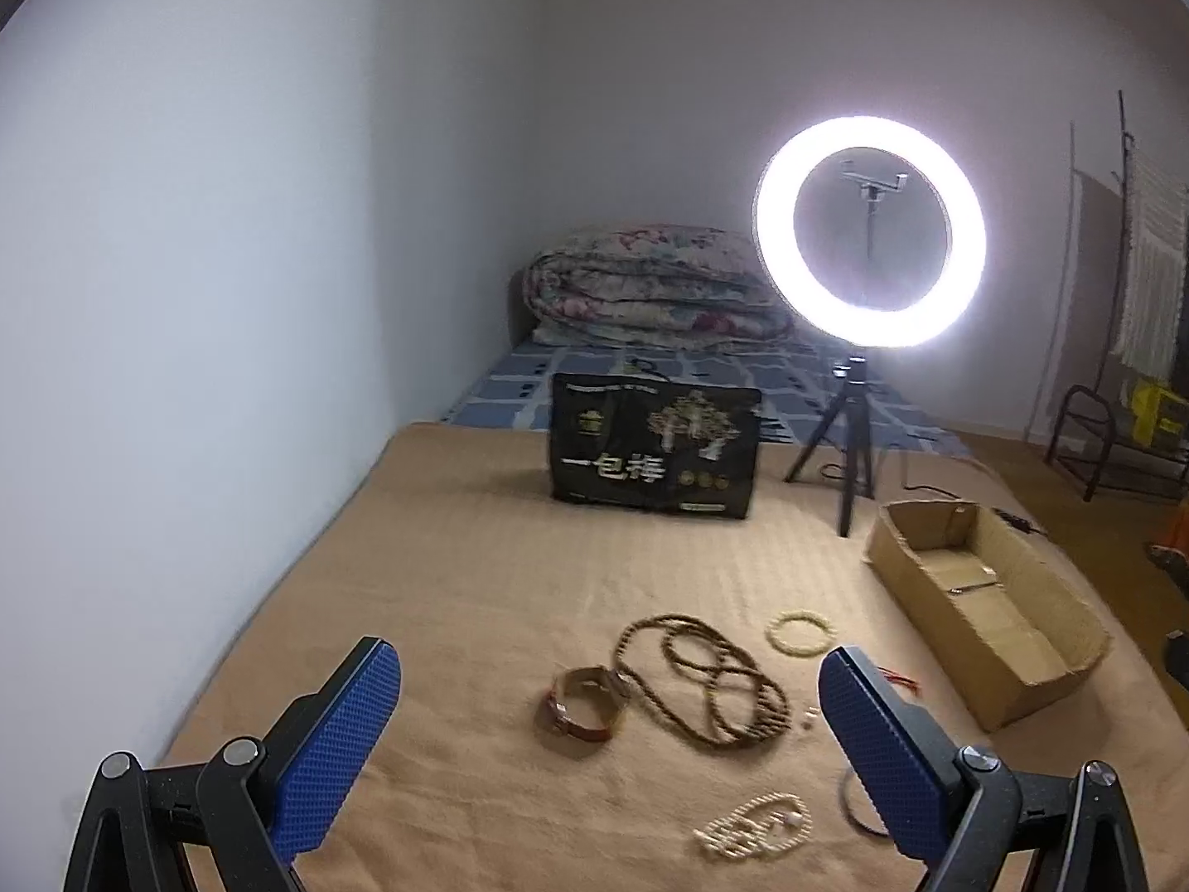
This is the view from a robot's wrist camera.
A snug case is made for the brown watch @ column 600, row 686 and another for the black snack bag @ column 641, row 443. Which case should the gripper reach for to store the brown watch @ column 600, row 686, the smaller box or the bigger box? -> the smaller box
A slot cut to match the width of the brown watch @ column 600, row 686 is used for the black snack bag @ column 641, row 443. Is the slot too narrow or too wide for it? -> too narrow
